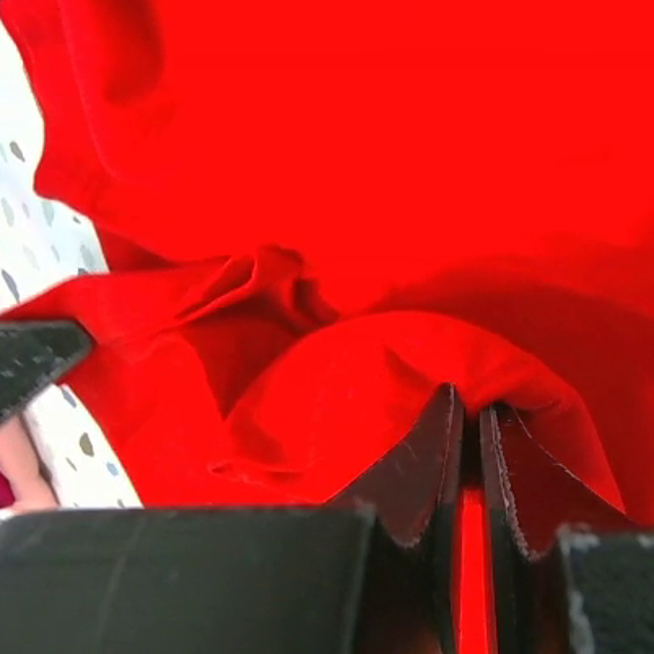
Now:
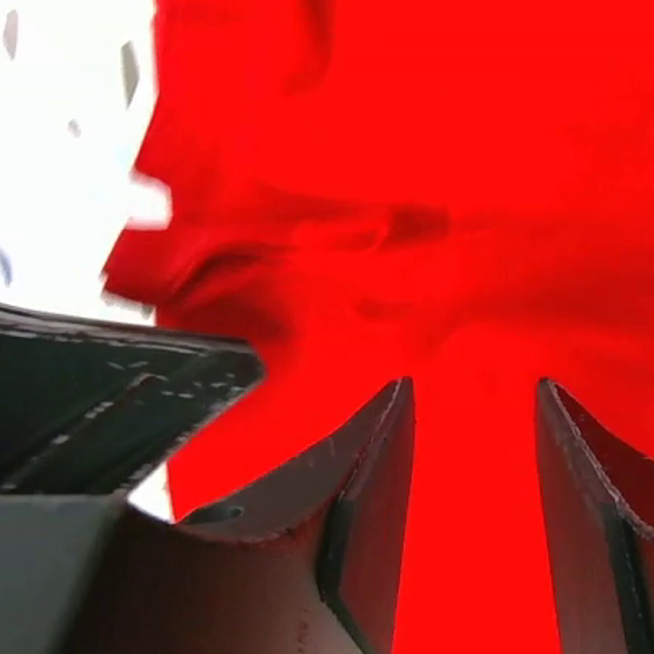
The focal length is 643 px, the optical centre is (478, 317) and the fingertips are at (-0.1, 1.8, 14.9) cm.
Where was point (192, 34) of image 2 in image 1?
[46, 60]
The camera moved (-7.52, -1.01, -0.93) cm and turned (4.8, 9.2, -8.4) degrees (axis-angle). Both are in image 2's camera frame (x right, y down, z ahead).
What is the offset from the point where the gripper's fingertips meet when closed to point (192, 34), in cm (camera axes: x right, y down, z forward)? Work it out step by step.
In image 1: (46, 60)
Lens distortion: small
Without the rotation = (46, 60) rotated by (-4.8, -9.2, 8.4) degrees = (-58, 20)
Parallax in x = -58 - 192 = -250 px
Pixels from centre = -58 - 478 = -536 px
Depth = (focal length * move right - pixels from centre * move ahead) / parallax = (643 * (-7.52) - (-536) * (-0.93)) / (-250) = (-4835.36 - 498.48) / (-250) = -5333.84 / (-250) = 21.3 cm
Right of the camera = (x - centre x) * depth / focal length = (192 - 478) * 21.3 / 643 = -9.5 cm
Down from the camera = (y - centre y) * depth / focal length = (34 - 317) * 21.3 / 643 = -9.4 cm
Offset = (right, down, depth) - fingertips = (-9.5, -9.4, 21.3) - (-0.1, 1.8, 14.9) = (-9.4, -11.2, 6.4) cm
Is that point where the fingertips would close? no
